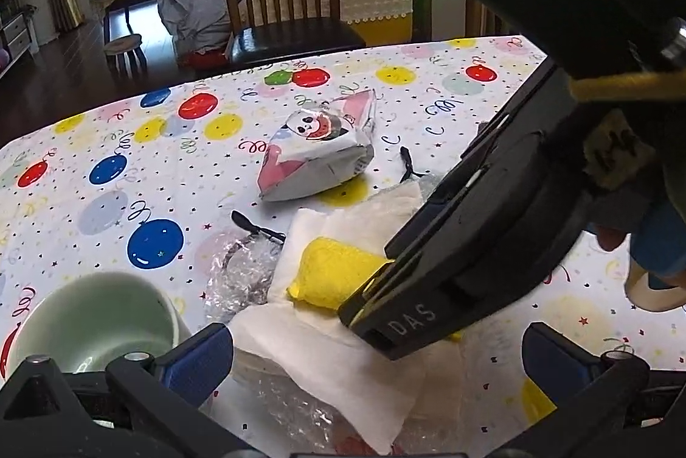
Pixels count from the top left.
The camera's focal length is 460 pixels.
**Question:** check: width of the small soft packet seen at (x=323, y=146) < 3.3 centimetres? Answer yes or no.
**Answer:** No

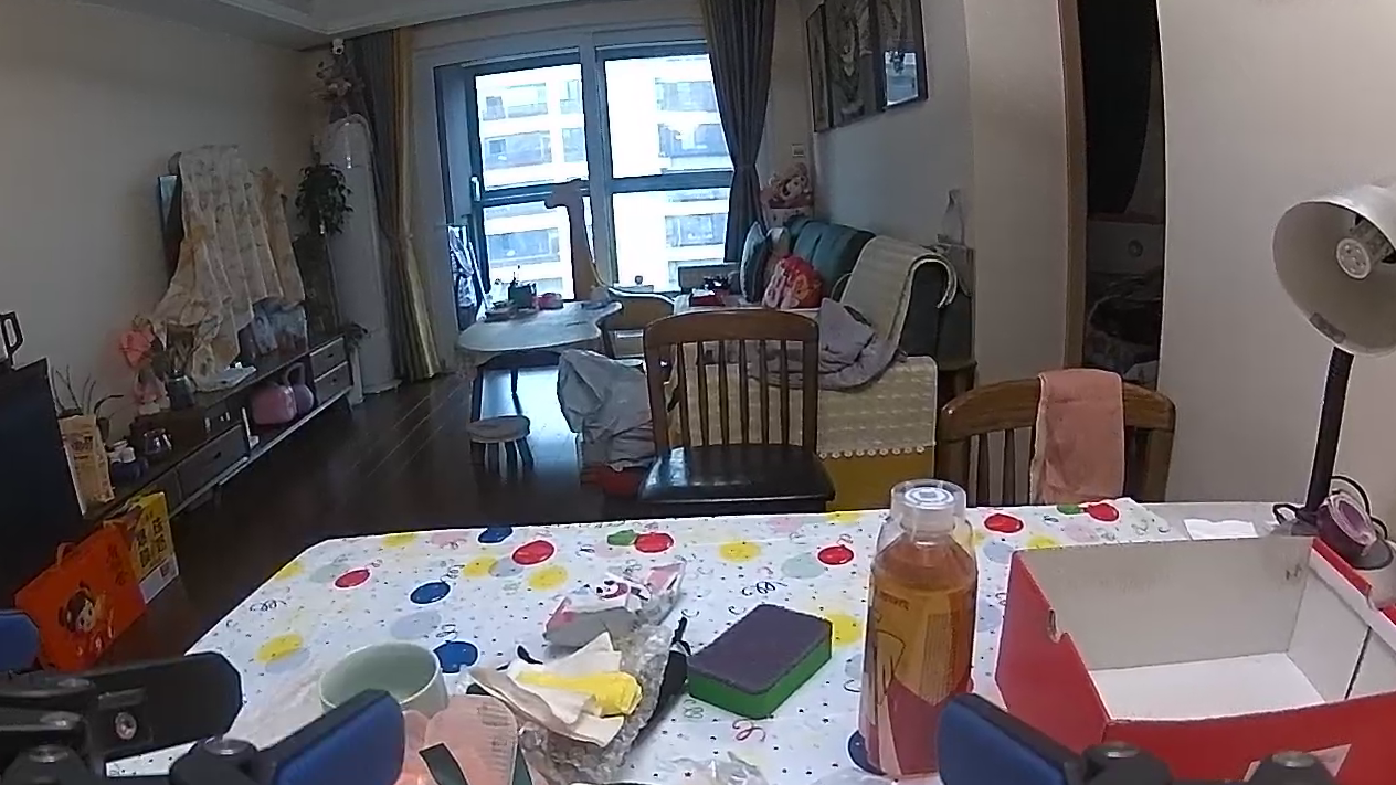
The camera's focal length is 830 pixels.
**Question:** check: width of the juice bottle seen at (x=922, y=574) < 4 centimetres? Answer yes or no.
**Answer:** No

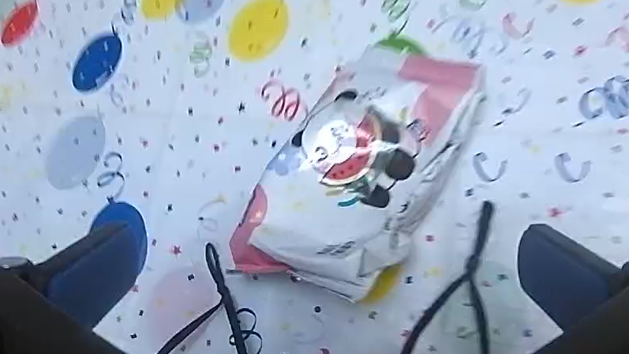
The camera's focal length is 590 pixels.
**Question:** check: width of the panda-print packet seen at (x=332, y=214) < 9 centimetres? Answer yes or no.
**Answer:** Yes

